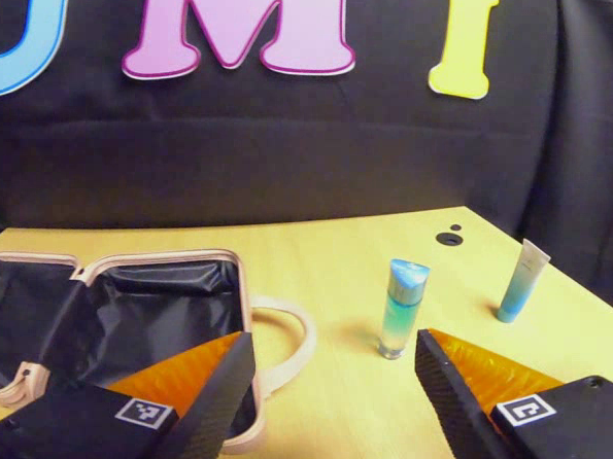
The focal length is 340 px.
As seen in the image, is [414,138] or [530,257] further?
[414,138]

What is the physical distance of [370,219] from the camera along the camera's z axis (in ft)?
2.26

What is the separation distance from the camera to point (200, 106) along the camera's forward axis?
18.04 inches

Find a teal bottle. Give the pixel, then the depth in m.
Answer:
[403,308], 0.293 m

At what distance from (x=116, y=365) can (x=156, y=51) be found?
18.49 inches

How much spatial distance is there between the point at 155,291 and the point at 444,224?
56.7 cm

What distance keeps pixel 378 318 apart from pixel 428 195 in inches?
14.82

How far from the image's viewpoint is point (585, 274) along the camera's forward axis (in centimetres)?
65.8

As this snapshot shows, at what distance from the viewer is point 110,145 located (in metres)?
0.47

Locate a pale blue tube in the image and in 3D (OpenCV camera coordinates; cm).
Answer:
(523,281), at (25.3, 8.0, 33.3)

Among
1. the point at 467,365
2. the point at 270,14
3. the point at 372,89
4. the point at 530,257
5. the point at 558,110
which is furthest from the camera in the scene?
the point at 558,110

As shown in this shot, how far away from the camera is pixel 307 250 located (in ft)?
1.92

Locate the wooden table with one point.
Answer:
(343,448)

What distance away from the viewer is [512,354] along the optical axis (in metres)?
0.33

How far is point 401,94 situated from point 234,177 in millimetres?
335

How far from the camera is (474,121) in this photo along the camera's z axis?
1.908ft

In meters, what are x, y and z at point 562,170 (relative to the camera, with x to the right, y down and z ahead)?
(0.624, -0.144, 0.632)

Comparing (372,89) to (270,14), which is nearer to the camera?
(270,14)

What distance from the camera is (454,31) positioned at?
0.45 meters

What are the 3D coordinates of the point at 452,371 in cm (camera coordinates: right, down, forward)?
(5.0, 6.0, 10.3)
